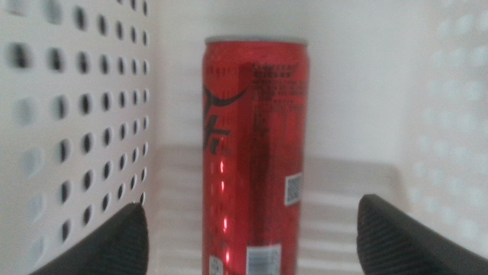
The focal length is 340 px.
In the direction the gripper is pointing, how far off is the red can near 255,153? 0.055 meters or so.
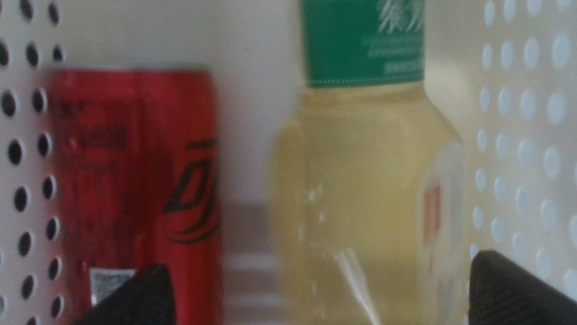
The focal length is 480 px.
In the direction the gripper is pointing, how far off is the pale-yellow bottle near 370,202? 0.086 meters or so.
